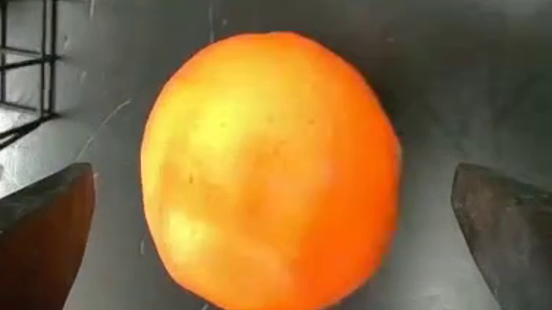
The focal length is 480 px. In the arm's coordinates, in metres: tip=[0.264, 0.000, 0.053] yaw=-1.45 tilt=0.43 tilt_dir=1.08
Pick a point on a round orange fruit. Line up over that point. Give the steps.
Round orange fruit: pixel (259, 155)
Spot straight below the gripper: (277, 183)
Offset right in the picture ~ -0.001 m
Offset up in the picture ~ 0.009 m
Picture right, in the arm's axes = (cos(yaw), sin(yaw)) = (cos(-1.45), sin(-1.45)) = (0.121, -0.993)
Picture up, in the arm's axes = (-sin(yaw), cos(yaw)) = (0.993, 0.121)
Move = offset right * picture right + offset up * picture up = -0.001 * (0.121, -0.993) + 0.009 * (0.993, 0.121) = (0.009, 0.002) m
New position = tip + move = (0.264, 0.000) + (0.009, 0.002) = (0.273, 0.002) m
Length of the move = sqrt(0.009**2 + 0.002**2) = 0.009 m
Lined up to begin with (within 0.02 m)? 0.009 < 0.02, so yes
